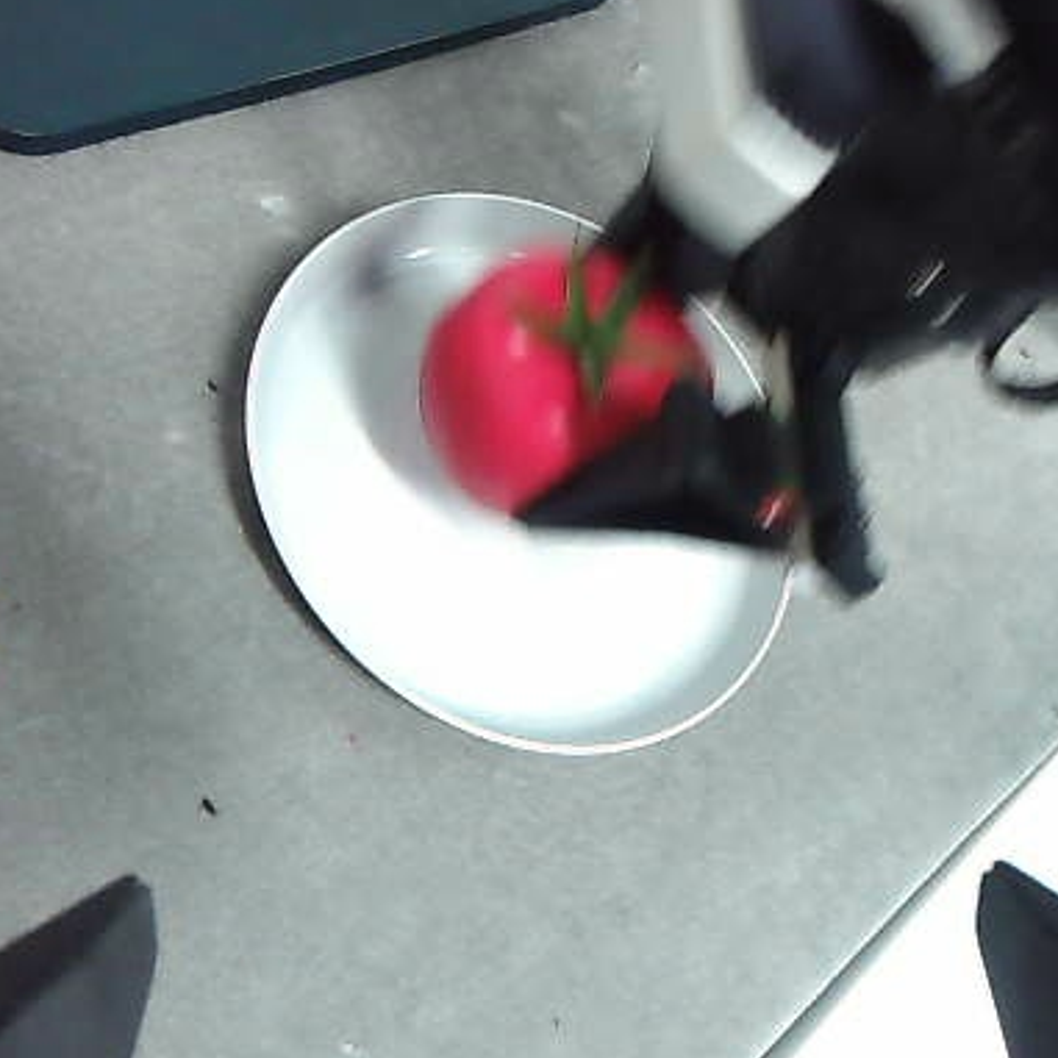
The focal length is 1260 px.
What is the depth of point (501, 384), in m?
0.33
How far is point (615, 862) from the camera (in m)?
0.38
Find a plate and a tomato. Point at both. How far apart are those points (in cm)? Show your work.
Plate: at (540, 640), depth ≈ 39.0 cm
Tomato: at (559, 356), depth ≈ 33.2 cm
Offset across the image ≈ 7.7 cm
Depth offset = 39.0 - 33.2 = 5.8 cm
Total distance = sqrt(offset across the image^2 + depth offset^2) = sqrt(7.7^2 + 5.8^2) = 9.6 cm
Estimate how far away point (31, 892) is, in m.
0.31
